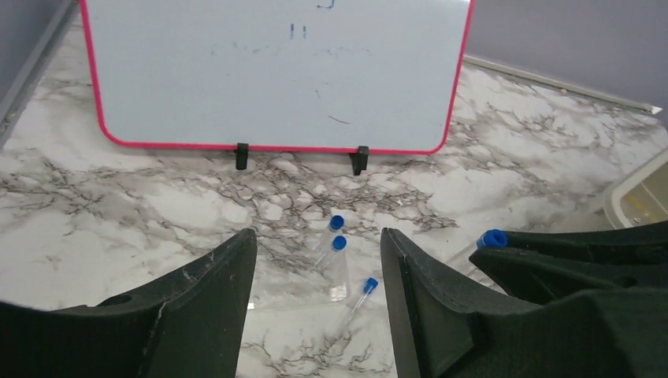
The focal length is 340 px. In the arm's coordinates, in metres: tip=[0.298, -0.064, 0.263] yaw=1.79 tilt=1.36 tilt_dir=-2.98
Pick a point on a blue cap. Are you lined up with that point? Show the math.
Blue cap: pixel (339, 242)
Going straight down, the gripper lands at: (266, 315)
Error right in the picture ≈ 0.056 m
Error up in the picture ≈ 0.057 m
Picture right, in the arm's axes = (cos(yaw), sin(yaw)) = (cos(1.79), sin(1.79)) = (-0.217, 0.976)
Picture up, in the arm's axes = (-sin(yaw), cos(yaw)) = (-0.976, -0.217)
Move = error right × picture right + error up × picture up = 0.056 × (-0.217, 0.976) + 0.057 × (-0.976, -0.217) = (-0.068, 0.042) m
New position = tip + move = (0.298, -0.064) + (-0.068, 0.042) = (0.230, -0.022) m
Distance to move = √((-0.068)² + 0.042²) = 0.080 m
Lined up (within 0.02 m)? 0.080 ≥ 0.02, so no
